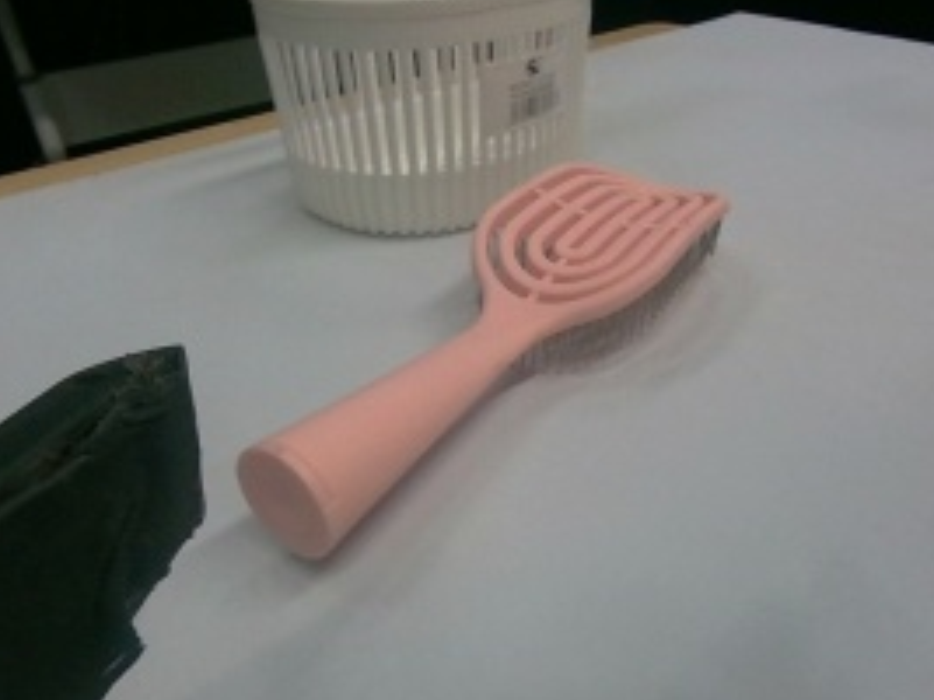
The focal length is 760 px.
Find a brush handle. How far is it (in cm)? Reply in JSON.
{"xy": [316, 474], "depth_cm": 17.3}
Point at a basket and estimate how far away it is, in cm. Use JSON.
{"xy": [425, 43], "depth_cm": 29.3}
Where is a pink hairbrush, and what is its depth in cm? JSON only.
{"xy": [596, 236], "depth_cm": 27.1}
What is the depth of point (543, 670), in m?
0.169
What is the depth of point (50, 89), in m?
1.557
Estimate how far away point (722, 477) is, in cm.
21.7
